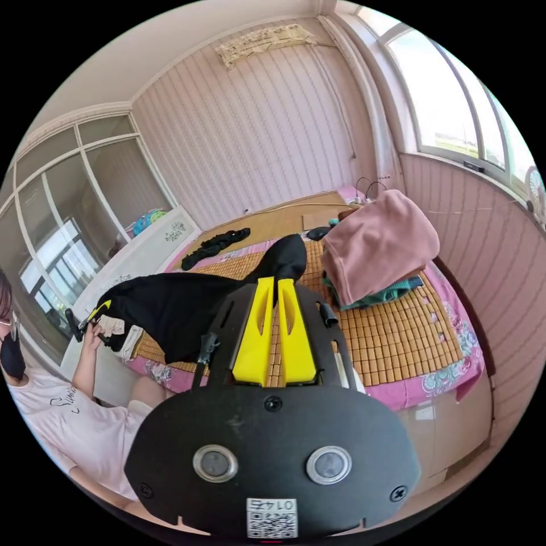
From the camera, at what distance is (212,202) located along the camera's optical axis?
186.4 cm

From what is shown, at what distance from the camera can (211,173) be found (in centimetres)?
159.5

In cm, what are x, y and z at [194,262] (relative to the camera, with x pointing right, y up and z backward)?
(-71.5, 14.5, -138.0)

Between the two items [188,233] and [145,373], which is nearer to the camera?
[145,373]

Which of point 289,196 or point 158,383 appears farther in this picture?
point 289,196

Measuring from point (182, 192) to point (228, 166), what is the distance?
30.14 inches

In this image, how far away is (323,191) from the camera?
5.086ft

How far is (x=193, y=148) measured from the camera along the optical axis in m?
1.376

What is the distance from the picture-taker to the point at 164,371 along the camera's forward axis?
0.616 meters

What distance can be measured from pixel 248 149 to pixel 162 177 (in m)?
1.269

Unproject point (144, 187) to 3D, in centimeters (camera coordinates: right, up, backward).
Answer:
(-176.3, 125.9, -159.8)

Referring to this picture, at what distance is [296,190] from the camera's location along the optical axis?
1.612m

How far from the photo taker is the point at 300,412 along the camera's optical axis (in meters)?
0.041

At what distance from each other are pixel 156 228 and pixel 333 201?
6.410 feet

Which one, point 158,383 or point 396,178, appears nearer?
point 158,383

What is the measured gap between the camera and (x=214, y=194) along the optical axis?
178.2cm

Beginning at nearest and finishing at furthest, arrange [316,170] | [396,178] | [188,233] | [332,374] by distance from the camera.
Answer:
[332,374] < [396,178] < [316,170] < [188,233]

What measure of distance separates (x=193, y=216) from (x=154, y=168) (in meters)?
0.936

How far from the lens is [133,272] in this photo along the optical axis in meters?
1.275

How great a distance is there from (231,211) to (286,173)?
0.834 metres

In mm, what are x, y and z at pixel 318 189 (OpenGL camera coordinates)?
(510, 965, -1547)

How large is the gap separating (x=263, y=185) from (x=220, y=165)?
1.834ft

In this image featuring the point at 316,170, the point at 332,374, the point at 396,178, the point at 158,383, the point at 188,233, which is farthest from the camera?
the point at 188,233
